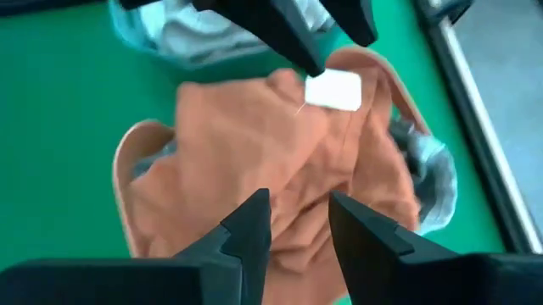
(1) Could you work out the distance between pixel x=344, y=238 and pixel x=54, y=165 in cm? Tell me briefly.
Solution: approx 40.8 cm
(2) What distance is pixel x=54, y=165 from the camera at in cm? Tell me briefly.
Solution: About 35.3 cm from the camera.
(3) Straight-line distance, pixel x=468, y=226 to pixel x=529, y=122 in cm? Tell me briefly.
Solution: Approximately 145.5 cm.
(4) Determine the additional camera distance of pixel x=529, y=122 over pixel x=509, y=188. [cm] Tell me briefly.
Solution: Pixel x=529, y=122 is 100.8 cm farther back.
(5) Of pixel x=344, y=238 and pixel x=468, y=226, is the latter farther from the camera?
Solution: Yes
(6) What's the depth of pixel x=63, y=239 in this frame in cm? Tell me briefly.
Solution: The camera is 33.0 cm from pixel x=63, y=239.
